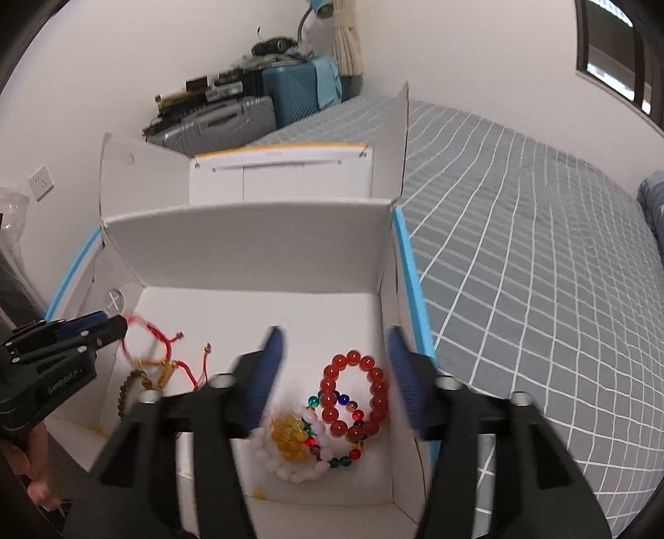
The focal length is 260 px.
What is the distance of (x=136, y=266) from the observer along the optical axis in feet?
0.858

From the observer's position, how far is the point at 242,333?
10.02 inches

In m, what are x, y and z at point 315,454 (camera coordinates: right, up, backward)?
(-0.020, -0.153, -0.172)

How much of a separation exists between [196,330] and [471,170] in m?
0.696

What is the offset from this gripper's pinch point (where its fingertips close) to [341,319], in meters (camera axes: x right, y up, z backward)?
(0.001, -0.015, -0.138)

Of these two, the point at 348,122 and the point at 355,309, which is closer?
the point at 355,309

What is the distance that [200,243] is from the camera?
0.776ft

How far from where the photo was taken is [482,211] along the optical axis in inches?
17.39

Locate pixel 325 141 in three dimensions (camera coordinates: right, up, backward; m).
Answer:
(-0.039, 0.389, -0.702)

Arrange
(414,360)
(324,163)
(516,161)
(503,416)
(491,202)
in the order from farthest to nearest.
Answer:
(516,161), (491,202), (324,163), (414,360), (503,416)

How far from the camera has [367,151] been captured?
0.411m

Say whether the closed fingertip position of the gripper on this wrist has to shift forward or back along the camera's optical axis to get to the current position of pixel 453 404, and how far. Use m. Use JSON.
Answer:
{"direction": "back", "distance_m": 0.065}

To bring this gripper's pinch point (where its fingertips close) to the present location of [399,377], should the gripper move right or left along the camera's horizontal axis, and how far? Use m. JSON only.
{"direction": "right", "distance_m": 0.024}

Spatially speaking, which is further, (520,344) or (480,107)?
(480,107)

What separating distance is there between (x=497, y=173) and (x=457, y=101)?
1.696 ft

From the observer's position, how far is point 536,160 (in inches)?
24.93

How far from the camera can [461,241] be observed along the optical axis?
0.370 metres

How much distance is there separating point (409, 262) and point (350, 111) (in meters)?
0.948

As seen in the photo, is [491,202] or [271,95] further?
[271,95]

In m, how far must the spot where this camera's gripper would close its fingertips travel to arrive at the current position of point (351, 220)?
0.118

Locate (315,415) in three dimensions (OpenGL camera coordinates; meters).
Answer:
(-0.020, -0.122, -0.190)

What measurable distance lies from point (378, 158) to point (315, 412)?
328 mm

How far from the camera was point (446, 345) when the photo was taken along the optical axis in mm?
243

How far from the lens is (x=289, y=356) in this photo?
23.9 centimetres

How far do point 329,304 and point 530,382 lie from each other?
0.813ft

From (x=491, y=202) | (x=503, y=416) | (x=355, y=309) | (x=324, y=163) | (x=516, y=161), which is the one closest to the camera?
(x=503, y=416)

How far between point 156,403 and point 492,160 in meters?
0.871
